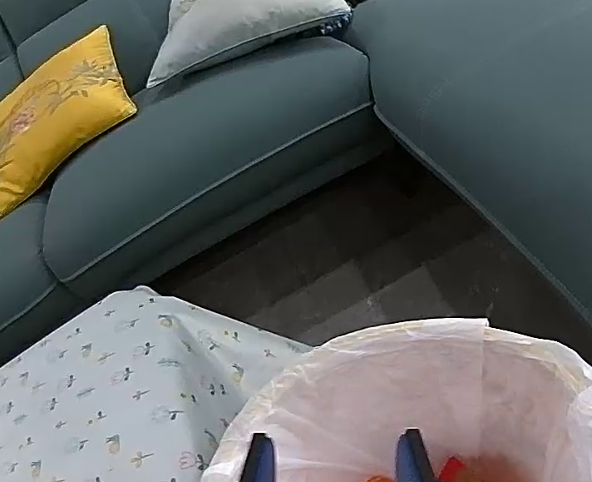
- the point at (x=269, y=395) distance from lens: 319 millimeters
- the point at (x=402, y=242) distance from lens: 1067 millimeters
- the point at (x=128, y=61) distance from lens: 1239 millimeters
